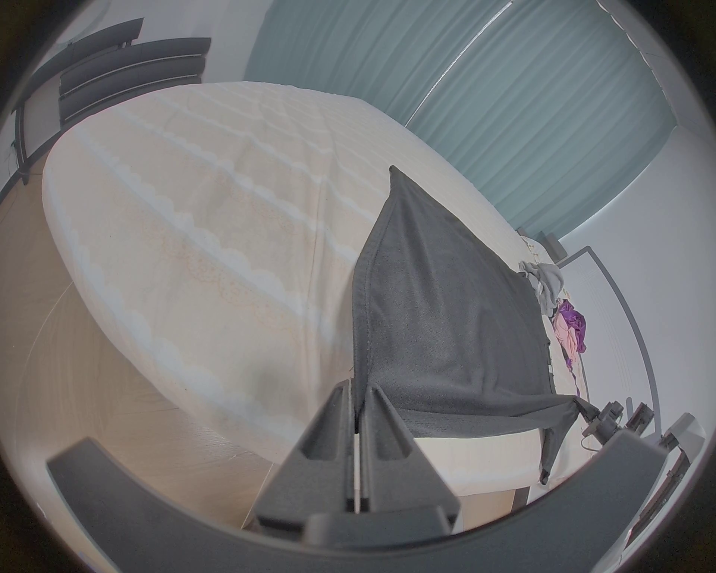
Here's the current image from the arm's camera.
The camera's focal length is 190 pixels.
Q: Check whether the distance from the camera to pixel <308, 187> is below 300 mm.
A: Yep.
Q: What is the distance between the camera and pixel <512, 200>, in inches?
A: Roughly 50.4 in.
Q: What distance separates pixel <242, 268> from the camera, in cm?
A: Roughly 12.6 cm.
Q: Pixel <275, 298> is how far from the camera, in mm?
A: Roughly 129 mm.
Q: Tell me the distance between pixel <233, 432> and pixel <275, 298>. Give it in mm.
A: Roughly 90 mm.
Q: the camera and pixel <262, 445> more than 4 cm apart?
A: Yep.
